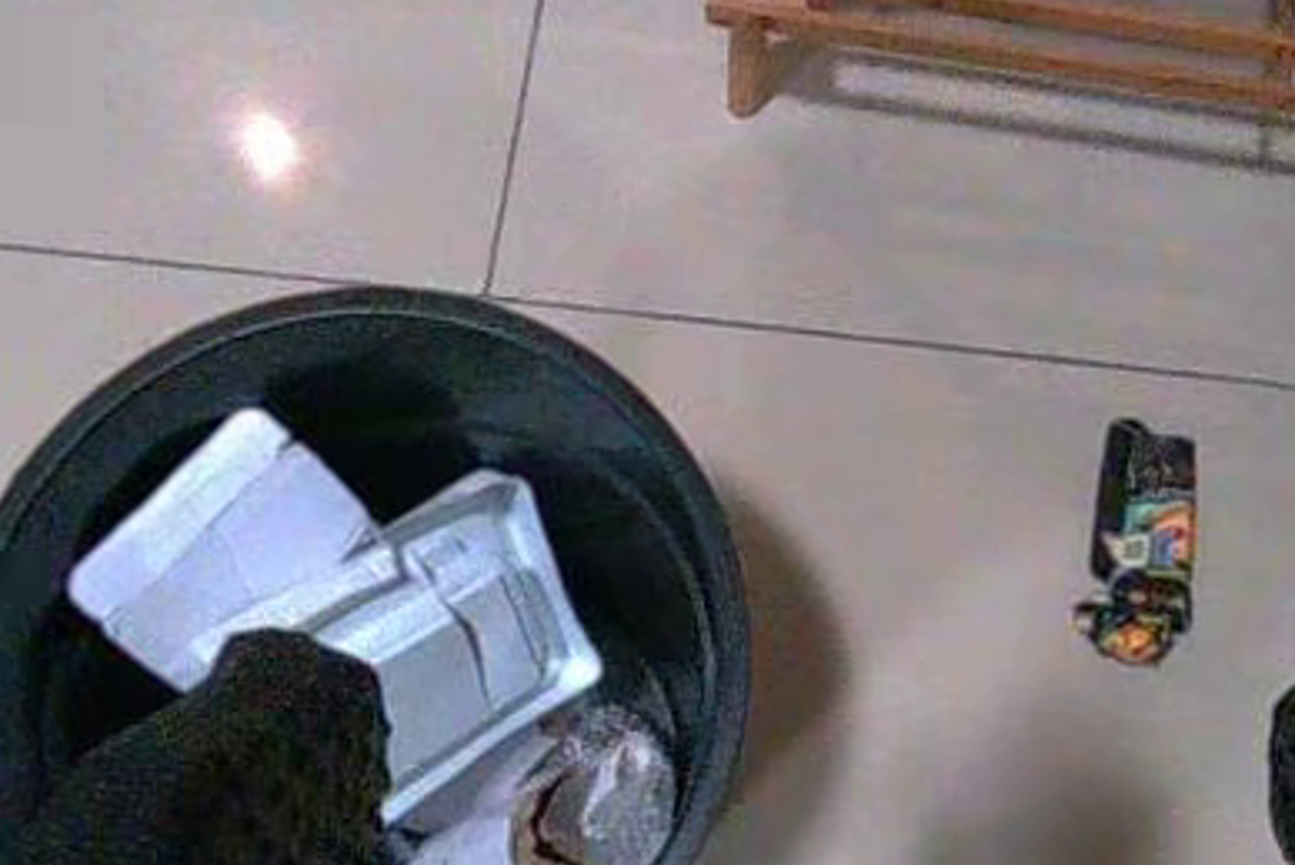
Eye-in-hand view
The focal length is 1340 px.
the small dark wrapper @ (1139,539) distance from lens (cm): 66.7
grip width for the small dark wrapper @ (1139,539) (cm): 5.2
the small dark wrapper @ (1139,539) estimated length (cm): 12.0
